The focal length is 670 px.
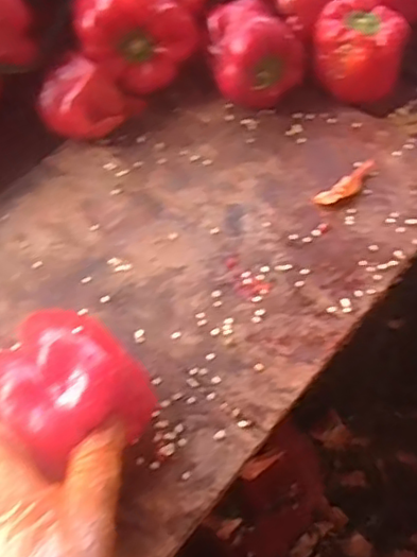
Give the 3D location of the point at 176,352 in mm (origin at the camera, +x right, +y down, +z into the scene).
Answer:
(-22, 51, 472)

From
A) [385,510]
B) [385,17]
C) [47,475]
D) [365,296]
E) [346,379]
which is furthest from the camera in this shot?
[346,379]

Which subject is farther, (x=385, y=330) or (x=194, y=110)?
(x=385, y=330)

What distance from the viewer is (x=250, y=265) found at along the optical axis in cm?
50.3

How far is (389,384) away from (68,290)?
1.532 ft

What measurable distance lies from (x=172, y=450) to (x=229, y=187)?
0.220m

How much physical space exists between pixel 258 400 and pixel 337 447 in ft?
1.222

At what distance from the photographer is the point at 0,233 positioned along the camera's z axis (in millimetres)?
544

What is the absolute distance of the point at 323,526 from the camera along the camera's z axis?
2.390 ft

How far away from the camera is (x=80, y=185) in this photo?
56.3 centimetres

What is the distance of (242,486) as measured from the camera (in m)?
0.540

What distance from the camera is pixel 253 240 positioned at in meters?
0.517

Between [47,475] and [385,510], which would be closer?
[47,475]

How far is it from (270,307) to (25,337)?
171 millimetres

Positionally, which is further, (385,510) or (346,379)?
(346,379)

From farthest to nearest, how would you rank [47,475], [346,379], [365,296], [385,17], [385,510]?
[346,379]
[385,510]
[385,17]
[365,296]
[47,475]

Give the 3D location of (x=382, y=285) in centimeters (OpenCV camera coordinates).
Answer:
(12.8, 0.5, 48.7)

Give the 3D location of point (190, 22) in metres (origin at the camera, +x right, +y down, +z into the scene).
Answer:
(-0.015, -0.215, 0.560)

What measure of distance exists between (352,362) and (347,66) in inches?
15.72

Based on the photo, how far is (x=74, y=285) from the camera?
50.8 cm

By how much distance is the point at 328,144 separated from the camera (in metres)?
0.566

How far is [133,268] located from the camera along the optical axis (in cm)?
51.3

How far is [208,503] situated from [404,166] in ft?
1.018
